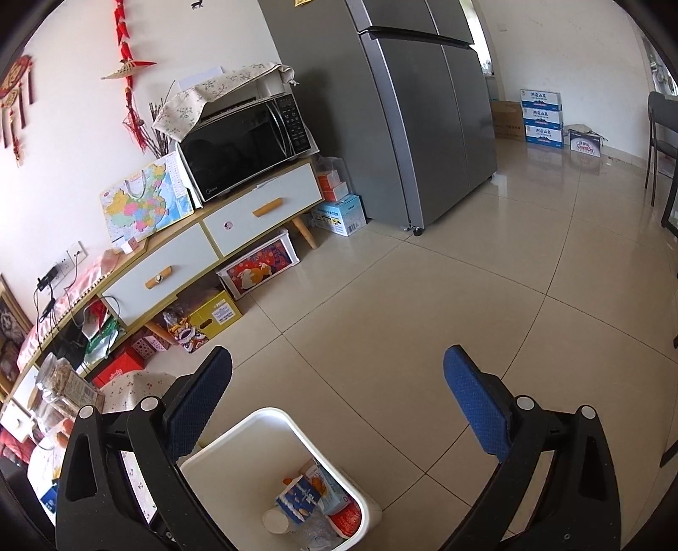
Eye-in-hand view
The depth of the spot at pixel (495, 84) is 187.9 centimetres.
The depth of the spot at pixel (234, 265) is 99.3 centimetres.
The depth of the spot at pixel (354, 462) is 44.4 centimetres.
The depth of the spot at pixel (267, 201) is 94.0 centimetres.
The depth of the spot at pixel (265, 400) is 62.9 centimetres.
The depth of the spot at pixel (257, 457) is 32.8 centimetres.
The estimated depth of the spot at pixel (170, 335) from the camera is 89.9 centimetres.
